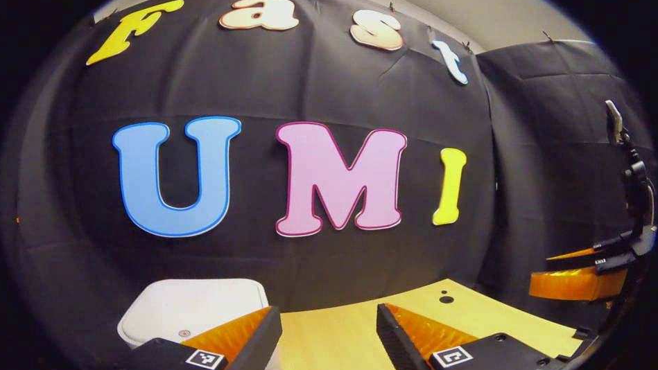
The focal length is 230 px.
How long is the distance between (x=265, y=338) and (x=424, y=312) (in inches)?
26.19

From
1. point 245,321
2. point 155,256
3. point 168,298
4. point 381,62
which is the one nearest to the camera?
point 245,321

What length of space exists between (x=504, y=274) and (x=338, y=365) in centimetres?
77.3

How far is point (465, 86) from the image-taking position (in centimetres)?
69.3

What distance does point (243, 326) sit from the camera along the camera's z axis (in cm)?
9.5

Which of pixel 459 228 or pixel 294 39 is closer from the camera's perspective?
pixel 294 39

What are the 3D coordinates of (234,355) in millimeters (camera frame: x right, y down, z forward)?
(-43, 85, 63)

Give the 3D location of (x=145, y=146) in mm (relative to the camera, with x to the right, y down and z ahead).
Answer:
(-418, -113, 374)

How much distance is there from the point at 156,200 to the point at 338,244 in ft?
1.593

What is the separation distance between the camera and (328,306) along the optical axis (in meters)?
0.604

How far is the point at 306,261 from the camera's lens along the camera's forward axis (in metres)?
0.560

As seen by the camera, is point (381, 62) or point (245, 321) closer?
point (245, 321)

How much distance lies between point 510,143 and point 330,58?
0.780 meters

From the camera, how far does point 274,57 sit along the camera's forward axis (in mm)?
471

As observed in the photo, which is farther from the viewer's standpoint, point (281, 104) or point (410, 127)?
point (410, 127)

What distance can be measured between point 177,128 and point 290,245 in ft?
1.412

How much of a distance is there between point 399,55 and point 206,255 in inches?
34.83

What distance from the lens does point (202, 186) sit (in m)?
0.441

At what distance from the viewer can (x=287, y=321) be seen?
1.746 feet

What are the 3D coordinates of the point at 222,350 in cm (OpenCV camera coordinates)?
(-5.0, 8.5, 6.5)

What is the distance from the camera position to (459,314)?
0.498m

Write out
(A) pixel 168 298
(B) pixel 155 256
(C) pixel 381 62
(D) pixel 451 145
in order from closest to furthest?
(A) pixel 168 298, (B) pixel 155 256, (C) pixel 381 62, (D) pixel 451 145

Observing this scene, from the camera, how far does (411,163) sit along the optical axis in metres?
0.622
